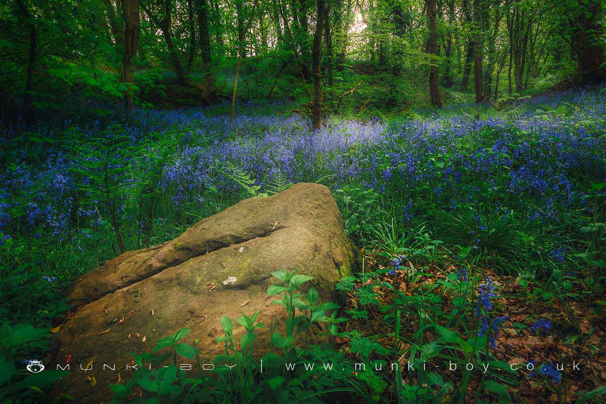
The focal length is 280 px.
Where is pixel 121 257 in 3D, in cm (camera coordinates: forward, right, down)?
(252, -162, 50)

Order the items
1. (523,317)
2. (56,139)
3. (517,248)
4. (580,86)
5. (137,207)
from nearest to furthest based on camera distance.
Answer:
1. (523,317)
2. (517,248)
3. (137,207)
4. (56,139)
5. (580,86)

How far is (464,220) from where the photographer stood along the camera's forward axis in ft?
10.3

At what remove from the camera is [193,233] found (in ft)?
8.36

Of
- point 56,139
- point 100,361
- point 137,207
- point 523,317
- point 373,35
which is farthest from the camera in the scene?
point 373,35

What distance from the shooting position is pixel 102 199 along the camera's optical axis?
3.04m

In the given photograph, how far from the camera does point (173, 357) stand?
1531 mm

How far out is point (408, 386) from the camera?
1.43 metres

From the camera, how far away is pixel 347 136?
6469 millimetres

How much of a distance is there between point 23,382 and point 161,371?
1.43 ft

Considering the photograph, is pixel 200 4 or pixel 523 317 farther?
pixel 200 4

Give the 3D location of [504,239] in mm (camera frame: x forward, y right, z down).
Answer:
(2898, 2065, 387)

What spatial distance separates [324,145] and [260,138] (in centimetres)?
249

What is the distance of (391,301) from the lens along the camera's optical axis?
243 centimetres

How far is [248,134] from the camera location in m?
7.73

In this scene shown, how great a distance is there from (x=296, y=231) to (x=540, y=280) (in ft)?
7.53

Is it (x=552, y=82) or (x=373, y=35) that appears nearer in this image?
(x=373, y=35)

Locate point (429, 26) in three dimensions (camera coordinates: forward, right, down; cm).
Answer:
(1245, 559, -773)

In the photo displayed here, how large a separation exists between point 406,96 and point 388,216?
13656 mm

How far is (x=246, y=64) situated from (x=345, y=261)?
1144 cm

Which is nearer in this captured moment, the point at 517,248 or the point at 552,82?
the point at 517,248

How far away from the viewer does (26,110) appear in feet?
22.1

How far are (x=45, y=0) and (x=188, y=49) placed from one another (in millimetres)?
8554
